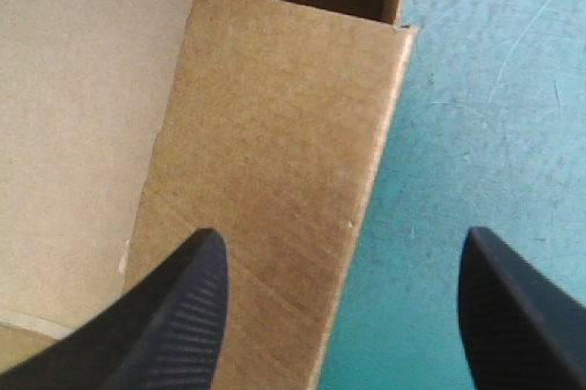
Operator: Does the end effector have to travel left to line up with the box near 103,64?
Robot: Yes
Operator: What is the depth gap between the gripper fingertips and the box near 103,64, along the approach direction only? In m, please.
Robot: 0.150 meters
